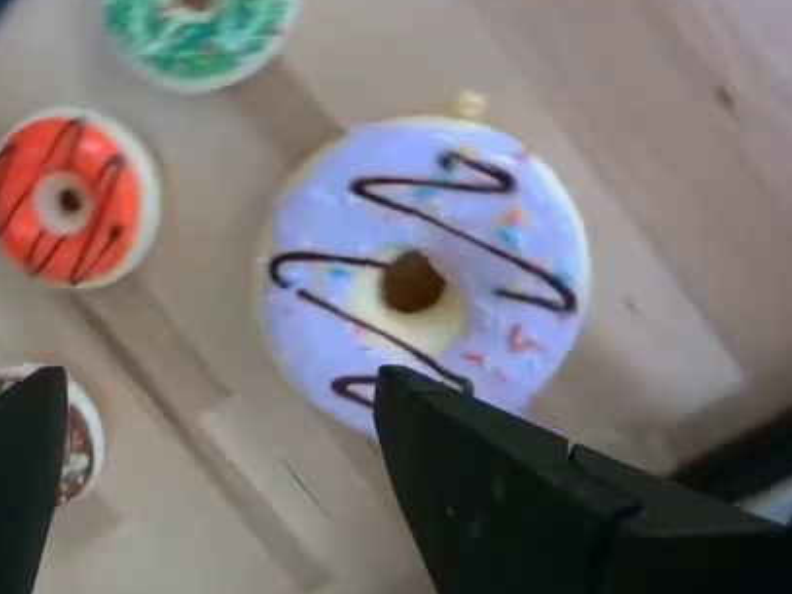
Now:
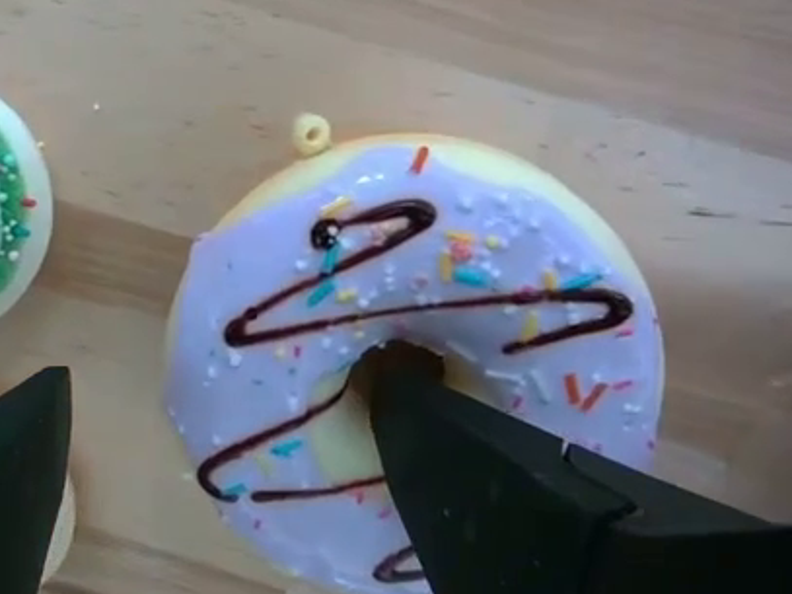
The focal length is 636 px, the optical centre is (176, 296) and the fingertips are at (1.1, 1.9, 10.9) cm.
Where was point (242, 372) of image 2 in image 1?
[348, 212]
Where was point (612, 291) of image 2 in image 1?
[572, 292]
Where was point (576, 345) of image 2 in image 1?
[533, 311]
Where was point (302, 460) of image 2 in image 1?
[343, 285]
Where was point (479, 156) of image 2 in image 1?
[555, 176]
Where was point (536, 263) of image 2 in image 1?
[546, 251]
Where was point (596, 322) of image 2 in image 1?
[552, 303]
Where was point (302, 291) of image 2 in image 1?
[417, 185]
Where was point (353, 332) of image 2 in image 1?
[423, 228]
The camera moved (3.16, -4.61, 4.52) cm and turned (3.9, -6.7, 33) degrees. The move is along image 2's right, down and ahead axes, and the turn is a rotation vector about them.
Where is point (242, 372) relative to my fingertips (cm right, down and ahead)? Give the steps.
In image 1: (348, 212)
Lens distortion: small
Corrected for the turn = (348, 212) rotated by (-3.9, 6.7, -33) degrees = (360, 149)
Shift in y = 149 − 372 = -223 px
Pixels from centre = 149 − 296 = -147 px
Depth = (focal length × move down − pixels from centre × move ahead) ÷ shift = (636 × (-4.61) − (-147) × 4.52) ÷ (-223) = (-2931.96 − (-664.44)) ÷ (-223) = -2267.52 ÷ (-223) = 10.2 cm
Right of the camera = (x − centre x) × depth ÷ focal length = (242 − 176) × 10.2 ÷ 636 = 1.1 cm
Down from the camera = (y − centre y) × depth ÷ focal length = (372 − 296) × 10.2 ÷ 636 = 1.2 cm
Offset = (right, down, depth) − fingertips = (1.1, 1.2, 10.2) − (1.1, 1.9, 10.9) = (0.0, -0.7, -0.7) cm
Would the fingertips close on that exact spot? yes
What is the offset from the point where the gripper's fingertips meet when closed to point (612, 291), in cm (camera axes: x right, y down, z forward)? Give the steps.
In image 1: (572, 292)
Lens distortion: small
Corrected for the turn = (572, 292) rotated by (-3.9, 6.7, -33) degrees = (614, 82)
Shift in y = 82 − 291 = -209 px
Pixels from centre = 82 − 296 = -214 px
Depth = (focal length × move down − pixels from centre × move ahead) ÷ shift = (636 × (-4.61) − (-214) × 4.52) ÷ (-209) = (-2931.96 − (-967.28)) ÷ (-209) = -1964.68 ÷ (-209) = 9.4 cm
Right of the camera = (x − centre x) × depth ÷ focal length = (612 − 176) × 9.4 ÷ 636 = 6.4 cm
Down from the camera = (y − centre y) × depth ÷ focal length = (291 − 296) × 9.4 ÷ 636 = -0.1 cm
Offset = (right, down, depth) − fingertips = (6.4, -0.1, 9.4) − (1.1, 1.9, 10.9) = (5.3, -2.0, -1.5) cm
Would the fingertips close on that exact spot? no
